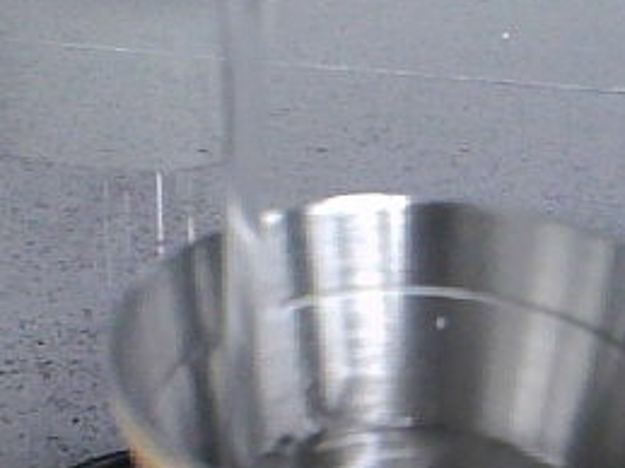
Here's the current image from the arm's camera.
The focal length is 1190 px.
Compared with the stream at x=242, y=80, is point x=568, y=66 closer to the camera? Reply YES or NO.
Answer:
NO
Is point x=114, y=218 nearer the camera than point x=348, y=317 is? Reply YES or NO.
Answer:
NO
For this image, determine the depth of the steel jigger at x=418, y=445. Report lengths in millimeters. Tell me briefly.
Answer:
From the viewpoint of this photo, the steel jigger at x=418, y=445 is 113mm away.
